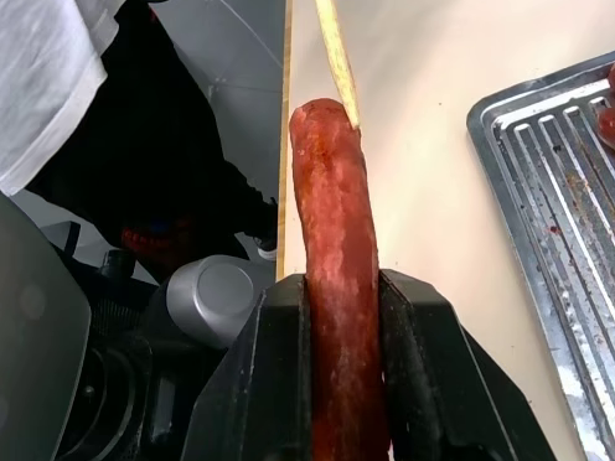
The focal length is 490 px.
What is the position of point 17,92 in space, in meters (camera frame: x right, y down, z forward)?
(-0.299, -0.143, 0.512)

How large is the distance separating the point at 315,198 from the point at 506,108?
209 mm

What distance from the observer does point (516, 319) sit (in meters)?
0.222

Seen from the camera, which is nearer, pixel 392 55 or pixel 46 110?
pixel 392 55

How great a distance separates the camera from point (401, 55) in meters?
0.341

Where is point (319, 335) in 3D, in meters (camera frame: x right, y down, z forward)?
(0.002, 0.018, 0.083)

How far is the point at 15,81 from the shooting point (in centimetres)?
50.8

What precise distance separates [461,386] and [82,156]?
24.28 inches

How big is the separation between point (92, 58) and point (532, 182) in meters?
0.476

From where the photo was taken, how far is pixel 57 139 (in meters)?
0.543

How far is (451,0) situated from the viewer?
34.1cm

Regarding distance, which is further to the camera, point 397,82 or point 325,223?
point 397,82

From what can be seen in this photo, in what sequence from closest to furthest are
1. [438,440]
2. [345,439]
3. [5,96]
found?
[438,440] → [345,439] → [5,96]

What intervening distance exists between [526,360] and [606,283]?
48 millimetres

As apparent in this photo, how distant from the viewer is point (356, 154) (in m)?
0.100

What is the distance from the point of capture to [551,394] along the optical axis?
0.661 feet

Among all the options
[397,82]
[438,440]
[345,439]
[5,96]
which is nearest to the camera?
[438,440]

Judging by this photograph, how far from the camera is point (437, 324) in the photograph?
0.070 m

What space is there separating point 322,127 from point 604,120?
7.36 inches

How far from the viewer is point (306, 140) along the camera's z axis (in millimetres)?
101

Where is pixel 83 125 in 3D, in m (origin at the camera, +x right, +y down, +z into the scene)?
(-0.261, -0.122, 0.576)

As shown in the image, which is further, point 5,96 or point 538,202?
point 5,96
